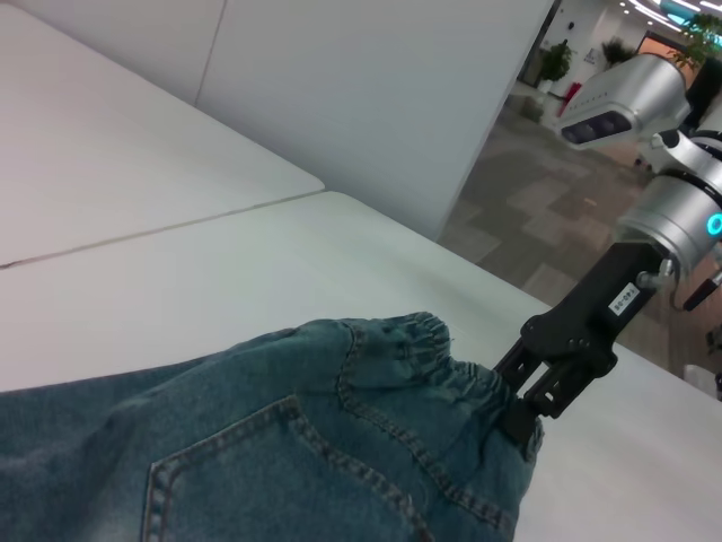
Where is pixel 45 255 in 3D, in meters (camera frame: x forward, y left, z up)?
(0.468, 0.208, 0.012)

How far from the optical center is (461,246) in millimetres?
2951

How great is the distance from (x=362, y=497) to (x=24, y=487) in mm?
160

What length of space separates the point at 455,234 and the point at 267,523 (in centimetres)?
279.3

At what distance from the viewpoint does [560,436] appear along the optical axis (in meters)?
0.52

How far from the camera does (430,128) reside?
0.83m

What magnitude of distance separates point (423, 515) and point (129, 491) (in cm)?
15.2

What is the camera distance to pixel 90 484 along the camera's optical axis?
30.9 centimetres

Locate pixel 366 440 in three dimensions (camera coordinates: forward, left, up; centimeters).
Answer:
(39.0, -0.7, -9.5)

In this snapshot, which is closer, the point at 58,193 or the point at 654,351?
the point at 58,193

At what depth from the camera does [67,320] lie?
0.41 m

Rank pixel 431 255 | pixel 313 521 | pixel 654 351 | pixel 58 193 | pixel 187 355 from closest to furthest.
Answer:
pixel 313 521 < pixel 187 355 < pixel 58 193 < pixel 431 255 < pixel 654 351

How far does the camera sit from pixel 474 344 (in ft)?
1.98

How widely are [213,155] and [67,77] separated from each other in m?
0.21

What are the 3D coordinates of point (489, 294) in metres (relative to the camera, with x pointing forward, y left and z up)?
(0.726, -0.143, -0.021)

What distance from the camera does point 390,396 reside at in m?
0.43

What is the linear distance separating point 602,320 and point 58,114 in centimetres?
56.0

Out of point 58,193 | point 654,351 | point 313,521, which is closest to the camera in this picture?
point 313,521

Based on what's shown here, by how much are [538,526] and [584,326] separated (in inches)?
4.87

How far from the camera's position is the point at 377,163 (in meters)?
0.86

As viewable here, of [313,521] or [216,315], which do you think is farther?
[216,315]

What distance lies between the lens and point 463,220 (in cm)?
329.9
